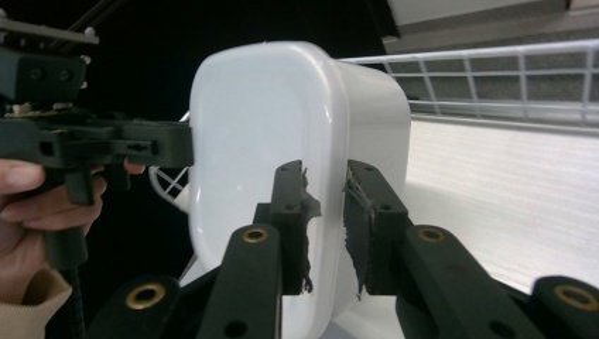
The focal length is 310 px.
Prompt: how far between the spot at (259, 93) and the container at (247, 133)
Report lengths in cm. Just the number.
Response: 2.5

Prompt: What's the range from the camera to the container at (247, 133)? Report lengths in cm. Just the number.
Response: 15.5

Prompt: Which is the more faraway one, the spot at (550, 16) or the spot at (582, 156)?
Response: spot at (550, 16)

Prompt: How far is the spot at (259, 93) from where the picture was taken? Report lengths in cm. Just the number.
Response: 13.7

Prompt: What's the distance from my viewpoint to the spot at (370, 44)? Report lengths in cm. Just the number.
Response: 140.2

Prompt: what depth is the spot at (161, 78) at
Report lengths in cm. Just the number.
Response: 81.1

